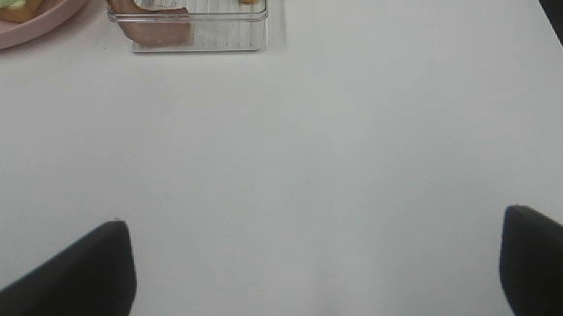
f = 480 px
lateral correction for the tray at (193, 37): 9.8 cm left
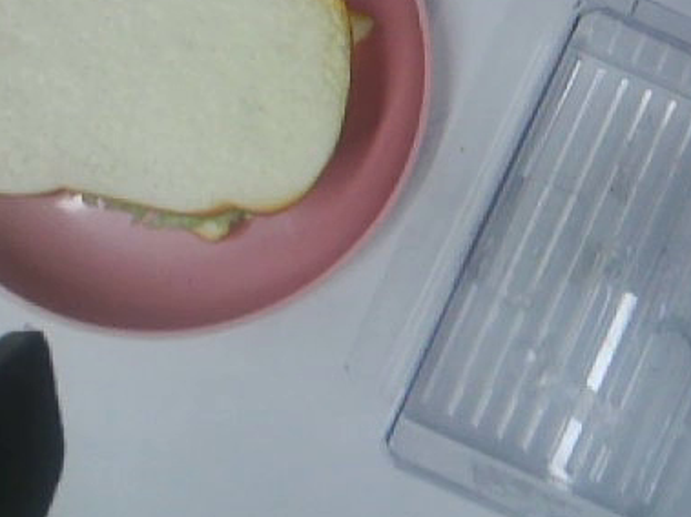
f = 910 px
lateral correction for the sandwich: 8.1 cm left
